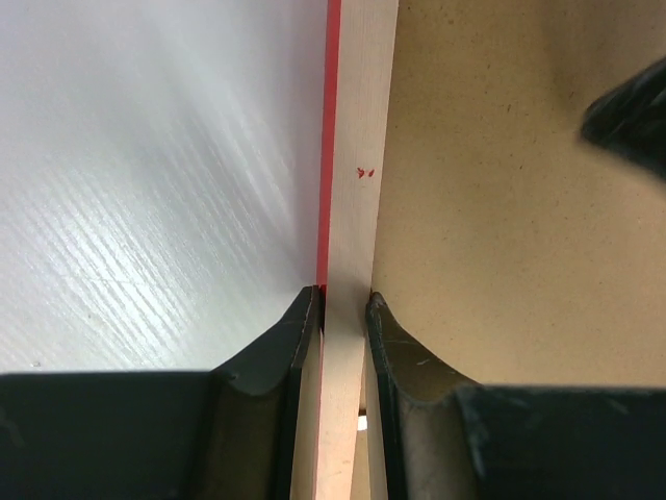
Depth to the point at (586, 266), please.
16.5 centimeters
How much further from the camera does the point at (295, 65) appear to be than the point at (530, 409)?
8.6 centimeters
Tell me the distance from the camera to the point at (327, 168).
12.6 centimeters
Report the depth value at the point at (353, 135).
11.9 centimeters
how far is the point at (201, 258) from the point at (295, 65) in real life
6.8 centimeters
